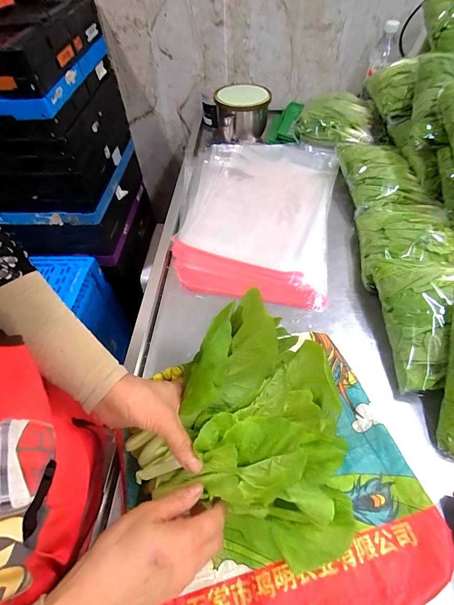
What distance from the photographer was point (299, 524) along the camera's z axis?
33.9 centimetres

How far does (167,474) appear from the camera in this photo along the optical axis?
1.138ft

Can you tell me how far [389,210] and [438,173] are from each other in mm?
154

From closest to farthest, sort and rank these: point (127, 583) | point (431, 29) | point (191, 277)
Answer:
point (127, 583) → point (191, 277) → point (431, 29)

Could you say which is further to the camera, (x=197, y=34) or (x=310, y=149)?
(x=197, y=34)

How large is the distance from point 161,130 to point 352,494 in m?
1.179

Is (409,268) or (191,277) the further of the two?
(191,277)

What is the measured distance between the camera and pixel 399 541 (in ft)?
1.161

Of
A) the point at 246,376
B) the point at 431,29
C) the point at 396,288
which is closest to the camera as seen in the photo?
the point at 246,376

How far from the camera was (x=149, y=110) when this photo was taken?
3.537ft

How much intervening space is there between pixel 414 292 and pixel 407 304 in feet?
0.073

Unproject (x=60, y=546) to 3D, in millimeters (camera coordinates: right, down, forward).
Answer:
(-152, 222, 308)

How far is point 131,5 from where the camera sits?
87.4cm

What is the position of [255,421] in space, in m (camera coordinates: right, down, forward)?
(0.028, 0.115, 0.322)

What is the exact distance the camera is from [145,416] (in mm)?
320

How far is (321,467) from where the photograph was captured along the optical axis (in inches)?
14.80

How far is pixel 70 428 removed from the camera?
0.344m

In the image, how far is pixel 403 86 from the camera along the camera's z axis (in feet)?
2.410

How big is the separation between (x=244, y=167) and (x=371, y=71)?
48.5 cm

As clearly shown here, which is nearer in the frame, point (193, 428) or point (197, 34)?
point (193, 428)

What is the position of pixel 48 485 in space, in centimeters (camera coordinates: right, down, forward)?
(-16.3, 16.7, 30.6)

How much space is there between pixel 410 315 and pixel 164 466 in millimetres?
379

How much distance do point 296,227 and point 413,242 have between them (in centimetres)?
23.2
